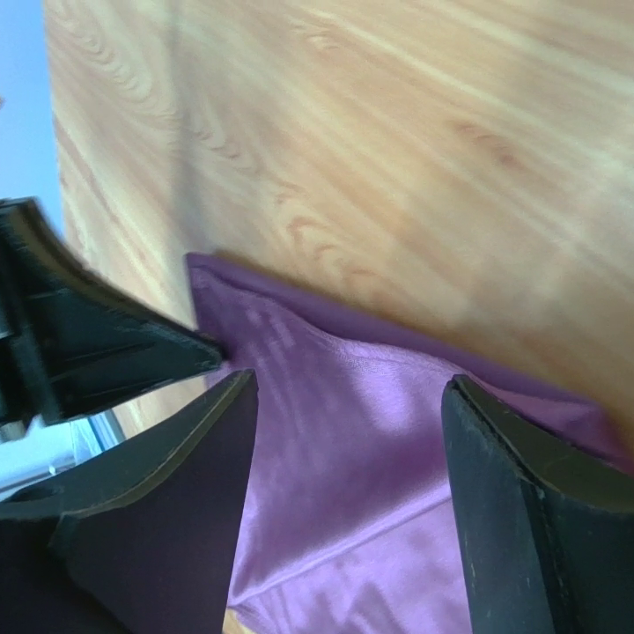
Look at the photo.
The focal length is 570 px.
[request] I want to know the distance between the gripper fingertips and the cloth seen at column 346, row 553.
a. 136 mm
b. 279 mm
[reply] a
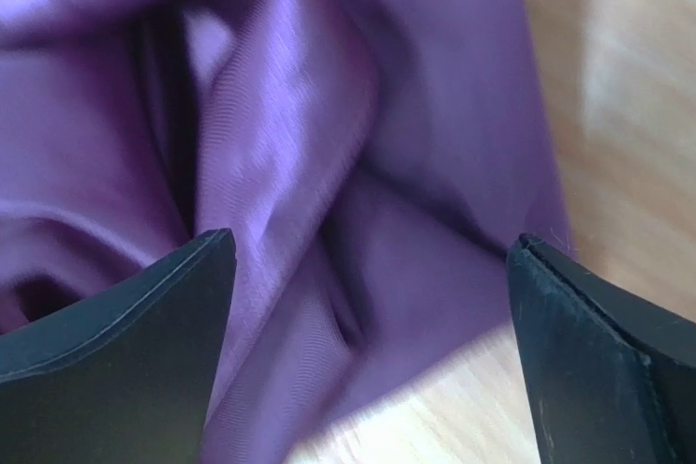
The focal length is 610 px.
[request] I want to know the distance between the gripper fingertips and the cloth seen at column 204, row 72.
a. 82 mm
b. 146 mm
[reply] a
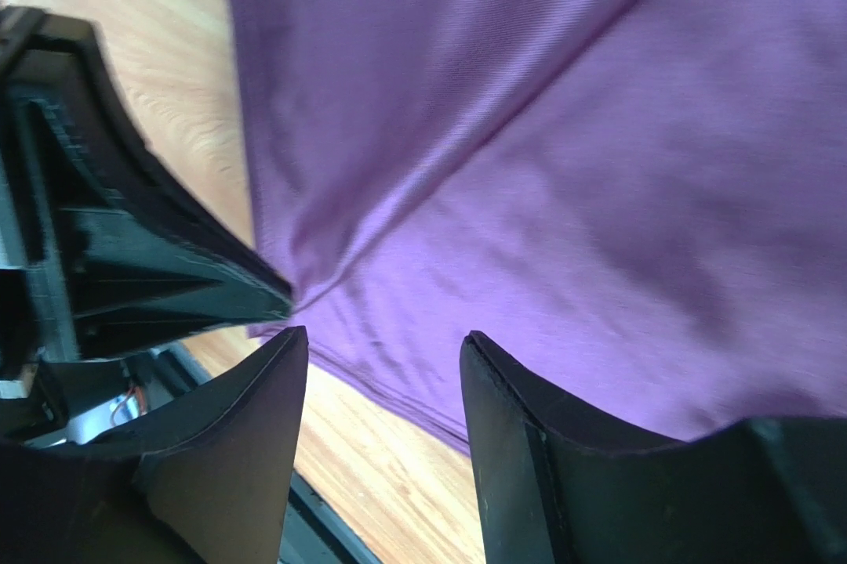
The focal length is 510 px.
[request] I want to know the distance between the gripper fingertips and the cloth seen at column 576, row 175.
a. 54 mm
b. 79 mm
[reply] b
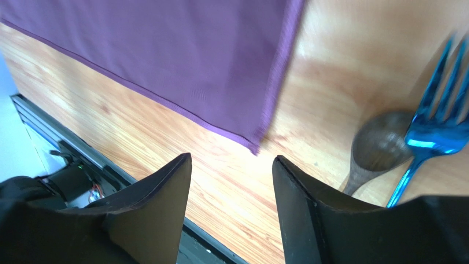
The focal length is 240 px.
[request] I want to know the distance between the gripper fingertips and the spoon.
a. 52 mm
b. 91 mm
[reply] b
